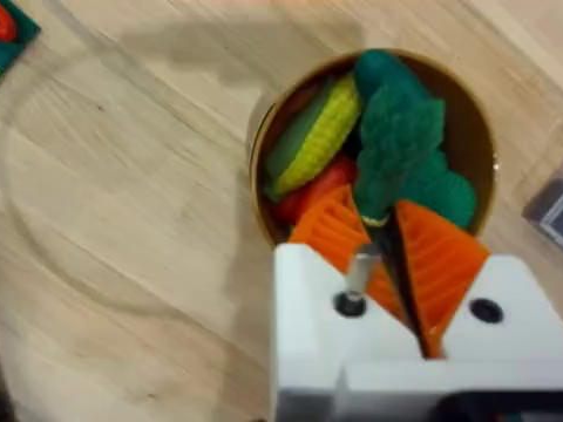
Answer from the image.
What's the camera's distance to the spot at (x=233, y=243)? Report lengths in centimetres. No need to be exact.
33 centimeters from the camera.
How far does the camera sit from the spot at (x=416, y=46)? Report lengths in centimetres. No need to be exact.
I'd say 33 centimeters.
How far from the camera would you say the spot at (x=480, y=123) is? Report lengths in centimetres. No need to be exact.
I'd say 25 centimeters.
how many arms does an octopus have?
an octopus has eight arms.
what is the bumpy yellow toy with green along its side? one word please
corn
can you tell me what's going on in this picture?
a gripper with orange ribbed fingers is over a round container of colorful toy vegetables on a light wooden surface.
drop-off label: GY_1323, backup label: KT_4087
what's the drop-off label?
the drop-off label is GY_1323.
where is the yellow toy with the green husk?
in the round container
What's the camera depth reading for the spot at (x=33, y=328)? Report lengths in centimetres. No need to be exact.
Around 32 centimeters.
